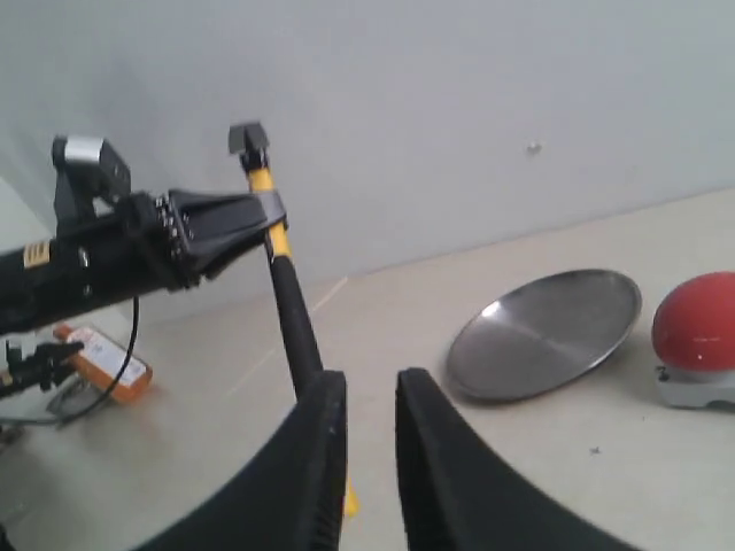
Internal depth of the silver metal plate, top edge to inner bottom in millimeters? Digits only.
14
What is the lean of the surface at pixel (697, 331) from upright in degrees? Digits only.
49
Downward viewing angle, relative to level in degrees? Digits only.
16
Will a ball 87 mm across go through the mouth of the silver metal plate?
yep
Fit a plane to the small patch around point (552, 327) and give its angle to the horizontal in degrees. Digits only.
3
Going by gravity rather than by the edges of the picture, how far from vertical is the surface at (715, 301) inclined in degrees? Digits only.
74
